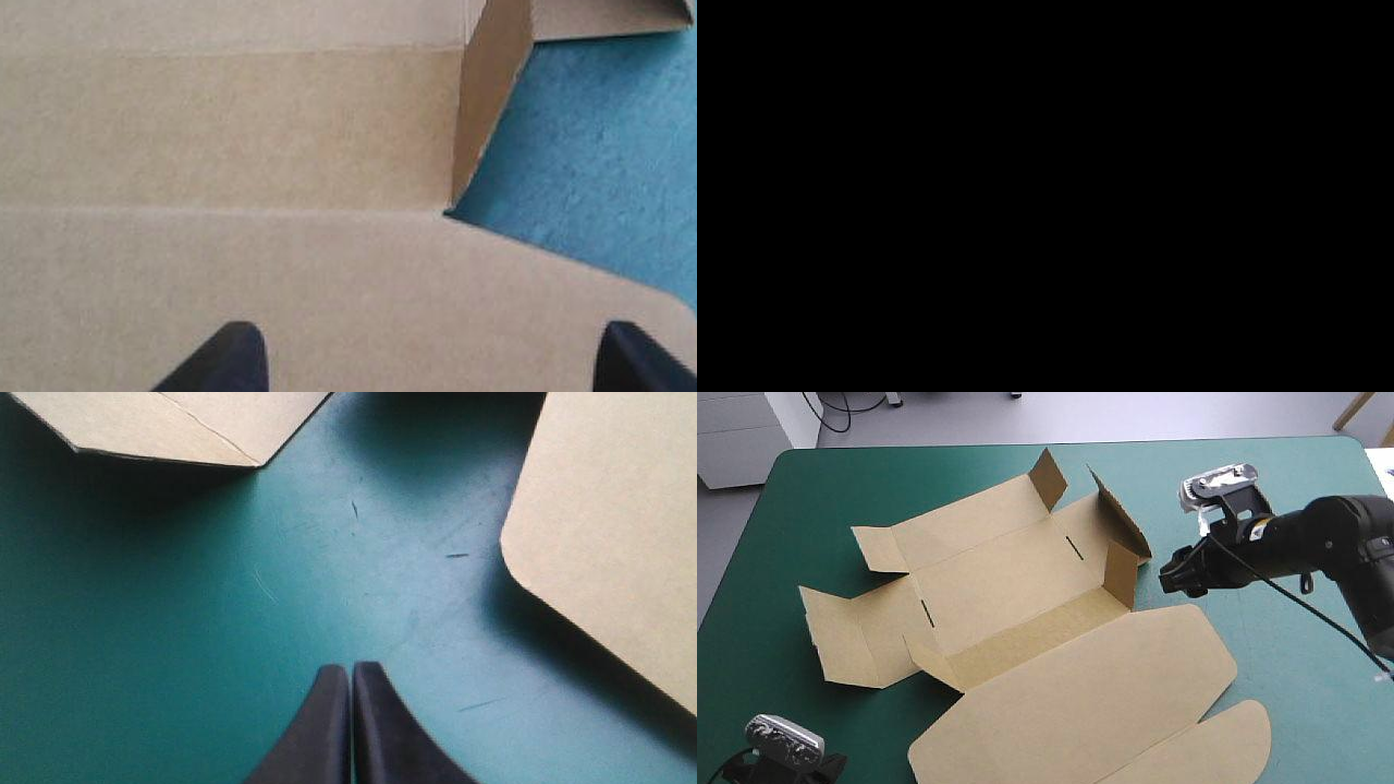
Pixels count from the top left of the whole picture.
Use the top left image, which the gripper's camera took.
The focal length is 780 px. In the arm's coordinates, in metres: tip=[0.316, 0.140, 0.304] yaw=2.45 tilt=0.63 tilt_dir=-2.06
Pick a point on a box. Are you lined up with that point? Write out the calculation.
Box: at (198, 131)
Going straight down, the gripper lands at: (485, 377)
Offset right in the picture ≈ -0.133 m
Offset up in the picture ≈ 0.108 m
Picture right, in the arm's axes = (cos(yaw), sin(yaw)) = (cos(2.45), sin(2.45)) = (-0.770, 0.638)
Picture up, in the arm's axes = (-sin(yaw), cos(yaw)) = (-0.638, -0.770)
Move = offset right × picture right + offset up × picture up = -0.133 × (-0.770, 0.638) + 0.108 × (-0.638, -0.770) = (0.034, -0.168) m
Goal = tip + move = (0.316, 0.140) + (0.034, -0.168) = (0.350, -0.028) m
Distance to move = √(0.034² + (-0.168)²) = 0.171 m
Lined up (within 0.02 m)? 0.171 ≥ 0.02, so no
